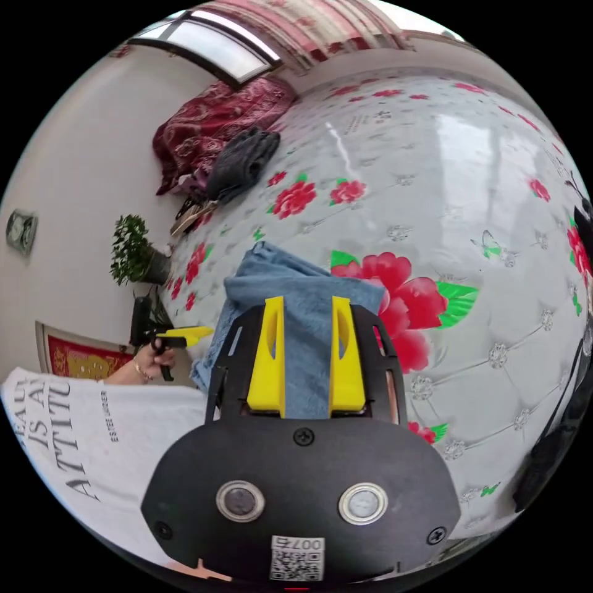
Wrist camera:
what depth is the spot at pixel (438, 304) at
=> Looks like 7.3 inches.
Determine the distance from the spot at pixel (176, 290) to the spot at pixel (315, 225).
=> My estimate is 32.1 inches.
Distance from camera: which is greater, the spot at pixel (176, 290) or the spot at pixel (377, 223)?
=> The spot at pixel (176, 290) is deeper.
